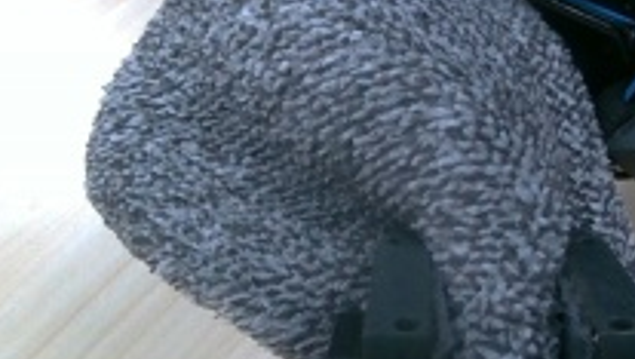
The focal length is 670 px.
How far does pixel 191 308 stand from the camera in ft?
0.752

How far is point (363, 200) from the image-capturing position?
0.307ft

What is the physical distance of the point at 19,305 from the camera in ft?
0.790

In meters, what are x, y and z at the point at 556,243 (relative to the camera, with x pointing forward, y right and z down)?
(0.084, 0.031, 0.008)

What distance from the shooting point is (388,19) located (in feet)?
0.302

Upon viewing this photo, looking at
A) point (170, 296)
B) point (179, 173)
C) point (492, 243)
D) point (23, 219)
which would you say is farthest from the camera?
point (23, 219)

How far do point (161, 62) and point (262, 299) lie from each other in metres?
0.040

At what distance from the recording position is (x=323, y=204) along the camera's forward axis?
0.317ft

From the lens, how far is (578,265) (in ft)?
0.269

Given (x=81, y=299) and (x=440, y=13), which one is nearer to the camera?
(x=440, y=13)

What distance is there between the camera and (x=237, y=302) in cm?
10.3

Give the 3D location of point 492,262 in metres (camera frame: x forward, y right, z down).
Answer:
(0.082, 0.022, 0.010)

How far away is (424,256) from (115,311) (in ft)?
0.563

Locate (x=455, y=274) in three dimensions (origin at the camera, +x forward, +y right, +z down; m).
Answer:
(0.084, 0.018, 0.012)

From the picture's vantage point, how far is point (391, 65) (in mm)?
89

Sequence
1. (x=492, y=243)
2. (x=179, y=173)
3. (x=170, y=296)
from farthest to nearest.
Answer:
(x=170, y=296)
(x=179, y=173)
(x=492, y=243)

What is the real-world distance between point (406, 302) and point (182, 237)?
0.042 meters

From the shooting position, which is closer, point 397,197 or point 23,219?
point 397,197

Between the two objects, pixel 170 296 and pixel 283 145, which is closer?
pixel 283 145

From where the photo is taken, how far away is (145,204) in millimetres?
108

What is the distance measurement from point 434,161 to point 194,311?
6.27 inches
